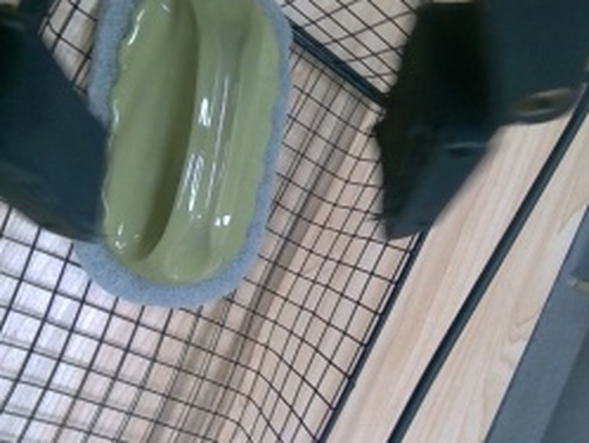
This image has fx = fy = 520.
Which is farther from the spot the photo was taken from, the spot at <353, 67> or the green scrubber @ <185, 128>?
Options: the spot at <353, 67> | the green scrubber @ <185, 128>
the spot at <353, 67>
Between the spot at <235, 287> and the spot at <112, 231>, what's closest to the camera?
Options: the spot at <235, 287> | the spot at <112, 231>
the spot at <112, 231>
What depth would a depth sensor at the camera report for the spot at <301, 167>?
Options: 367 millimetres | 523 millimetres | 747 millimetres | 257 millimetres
257 millimetres
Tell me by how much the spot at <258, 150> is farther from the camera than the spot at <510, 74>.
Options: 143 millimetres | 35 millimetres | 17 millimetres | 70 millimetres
143 millimetres
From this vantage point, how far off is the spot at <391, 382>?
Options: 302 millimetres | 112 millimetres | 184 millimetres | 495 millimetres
302 millimetres
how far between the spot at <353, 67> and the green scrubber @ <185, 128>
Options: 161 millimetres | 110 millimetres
110 millimetres
